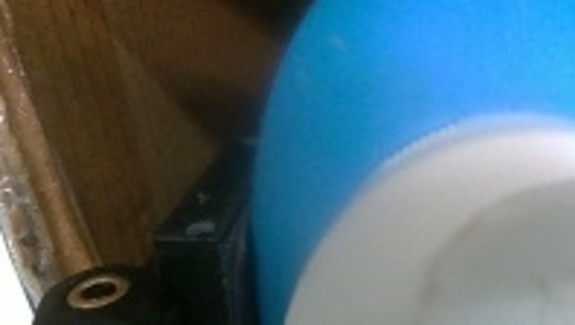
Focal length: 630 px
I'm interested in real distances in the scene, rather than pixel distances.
d(the spot at pixel (100, 152), the spot at pixel (100, 21)): 2 cm
camera depth of the spot at pixel (114, 114): 10 cm
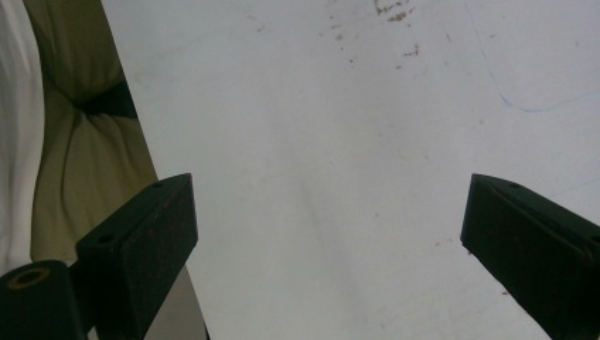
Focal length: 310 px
d(the spot at pixel (235, 301), the spot at pixel (537, 310)): 23 cm
camera depth of the spot at pixel (235, 251): 26 cm
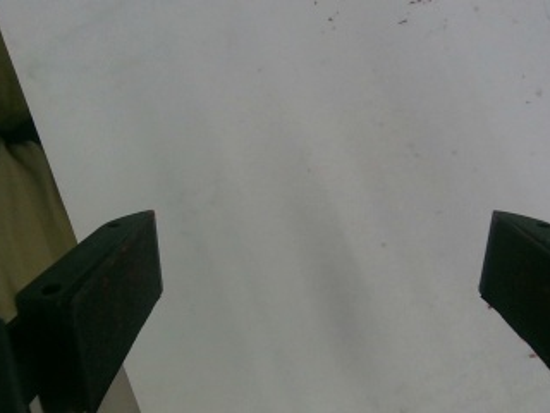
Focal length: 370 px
d(the spot at pixel (250, 308), the spot at pixel (220, 50)): 15 cm
camera depth of the spot at pixel (322, 85): 21 cm
